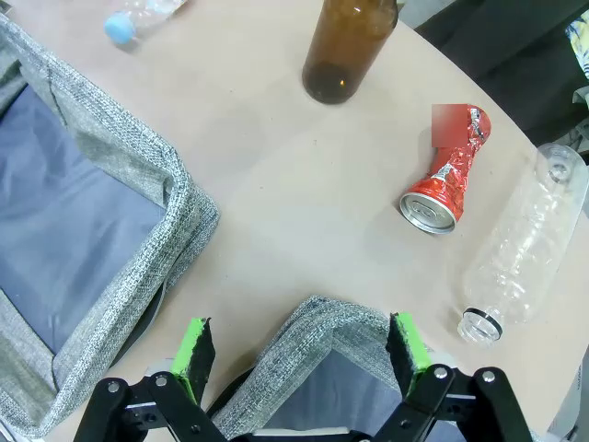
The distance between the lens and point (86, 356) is 14.5 cm.
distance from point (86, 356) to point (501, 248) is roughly 36.9 cm
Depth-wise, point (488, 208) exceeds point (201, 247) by 5.4 cm.
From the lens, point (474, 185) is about 31.0 cm away.
